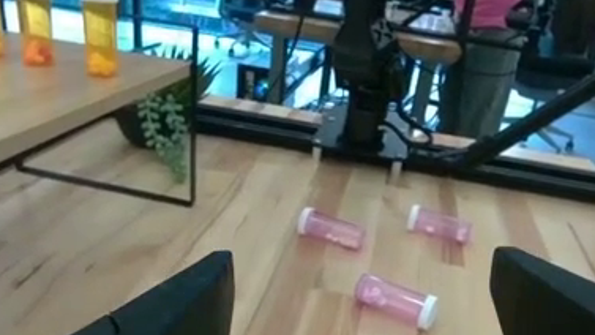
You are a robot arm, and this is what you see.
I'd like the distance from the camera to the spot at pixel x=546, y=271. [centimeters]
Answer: 8.9 cm
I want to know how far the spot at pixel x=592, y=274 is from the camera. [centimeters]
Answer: 48.4 cm
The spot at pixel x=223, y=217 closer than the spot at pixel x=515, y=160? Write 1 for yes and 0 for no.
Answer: 1
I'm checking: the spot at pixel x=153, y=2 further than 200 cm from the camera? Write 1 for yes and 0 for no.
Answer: 1
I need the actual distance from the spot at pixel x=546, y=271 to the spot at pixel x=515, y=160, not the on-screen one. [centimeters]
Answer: 66.3 cm
